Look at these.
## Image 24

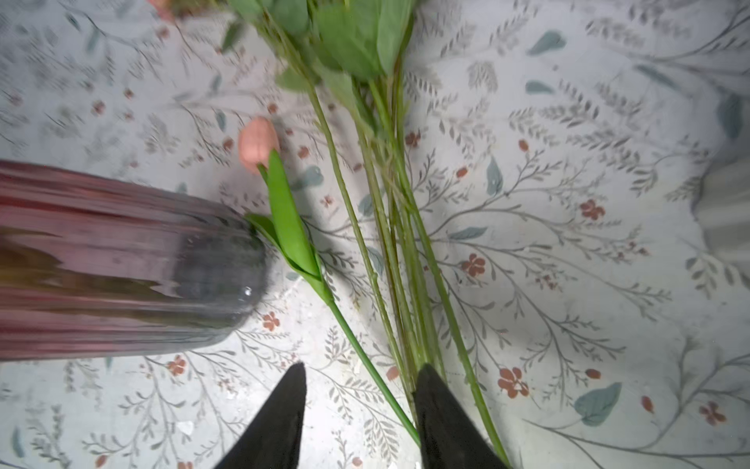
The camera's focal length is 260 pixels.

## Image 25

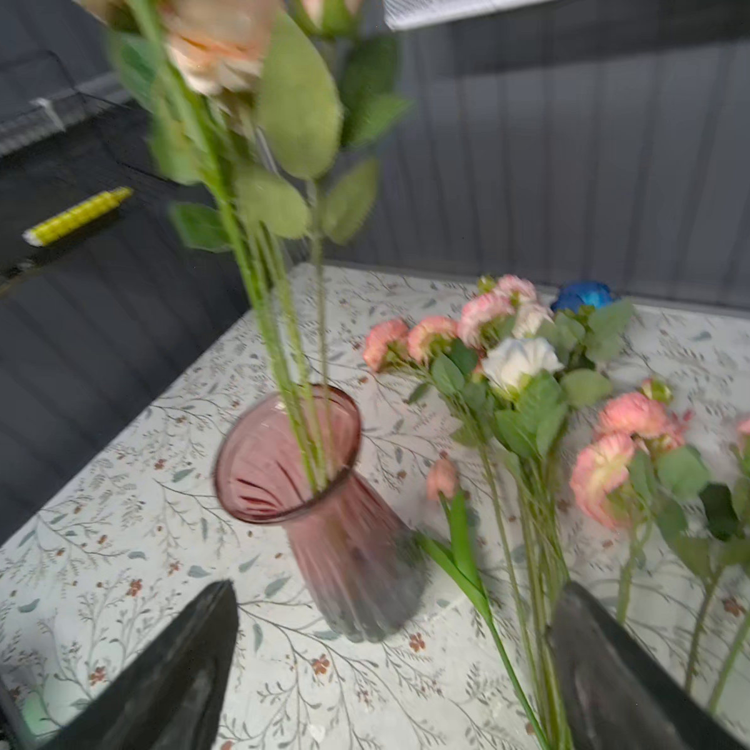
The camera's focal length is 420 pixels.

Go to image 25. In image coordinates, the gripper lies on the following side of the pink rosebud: left.
